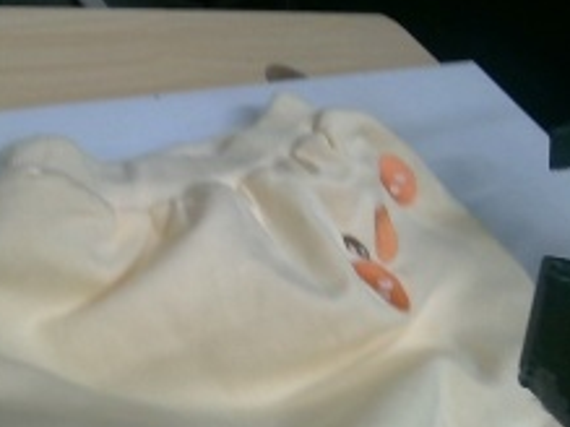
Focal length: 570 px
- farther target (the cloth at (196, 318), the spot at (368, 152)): the spot at (368, 152)
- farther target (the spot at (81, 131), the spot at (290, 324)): the spot at (81, 131)
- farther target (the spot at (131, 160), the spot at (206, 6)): the spot at (206, 6)
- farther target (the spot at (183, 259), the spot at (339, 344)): the spot at (339, 344)
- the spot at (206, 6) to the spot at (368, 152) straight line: 135.4 cm
